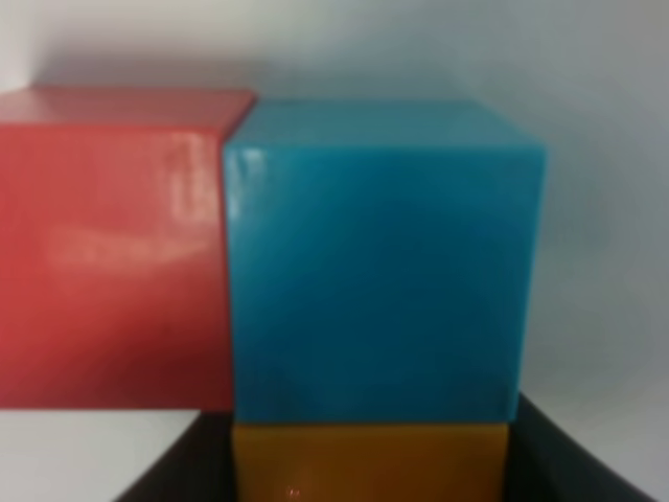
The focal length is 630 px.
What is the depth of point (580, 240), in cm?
12.7
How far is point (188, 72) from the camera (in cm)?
11.6
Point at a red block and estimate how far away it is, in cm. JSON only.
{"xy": [110, 251], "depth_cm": 8.4}
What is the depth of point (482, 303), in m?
0.087
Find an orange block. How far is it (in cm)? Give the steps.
Pixel: (367, 461)
Endpoints: (234, 462), (505, 462)
Span in the image = 505 - 234 = 271 px
Real span ≈ 4.1 cm
Distance = focal length * real span / span in the image = 630 * 4.1 / 271 = 9.5 cm
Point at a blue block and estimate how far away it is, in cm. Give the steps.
Pixel: (383, 261)
Endpoints: (229, 261), (531, 261)
Span in the image = 531 - 229 = 302 px
Real span ≈ 4.0 cm
Distance = focal length * real span / span in the image = 630 * 4.0 / 302 = 8.3 cm
